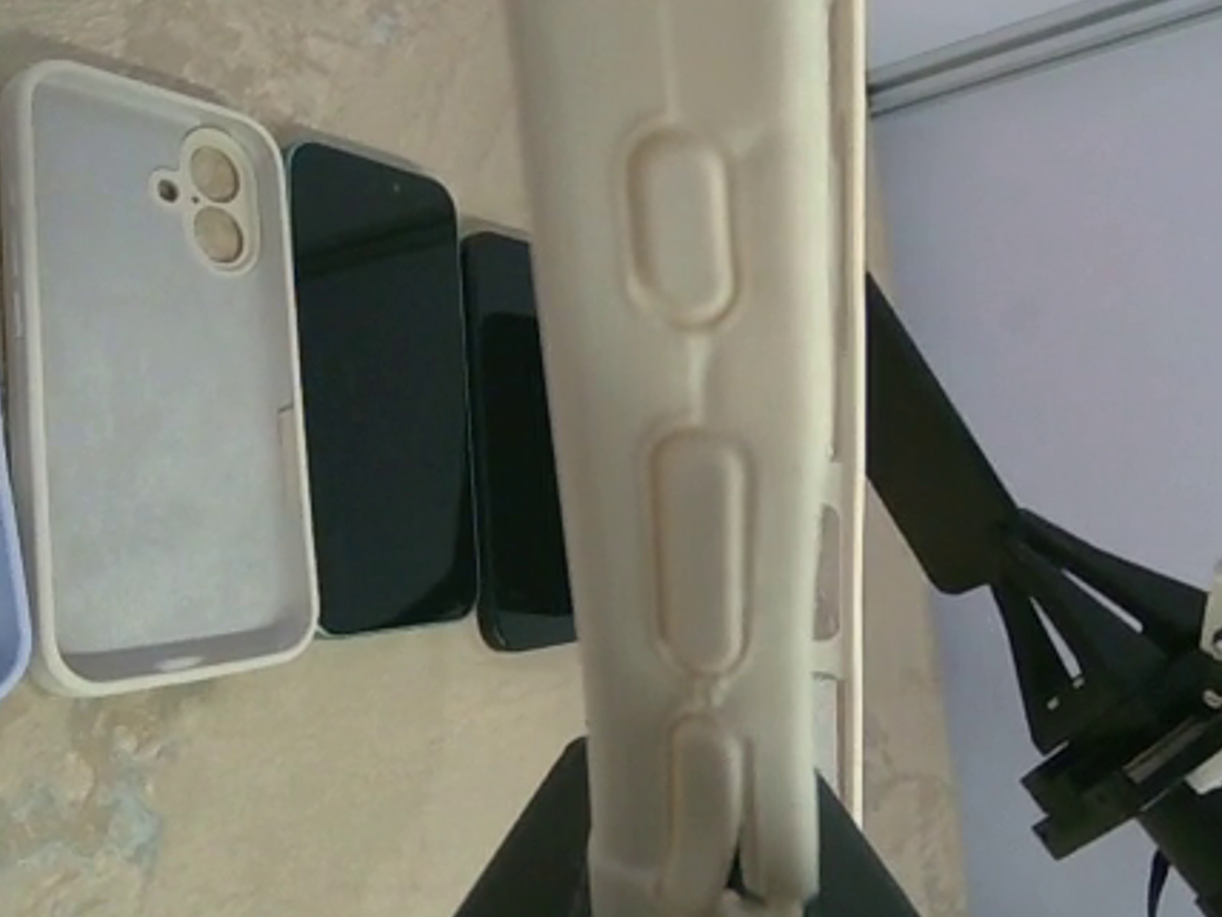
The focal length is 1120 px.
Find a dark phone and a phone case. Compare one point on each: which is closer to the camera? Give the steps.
Dark phone: pixel (384, 364), depth ≈ 34.2 cm
Phone case: pixel (155, 321), depth ≈ 28.3 cm
Comparison: 28.3 < 34.2
Closer to the camera: phone case
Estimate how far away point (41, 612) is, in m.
0.239
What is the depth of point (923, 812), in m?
0.680
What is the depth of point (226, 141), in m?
0.310
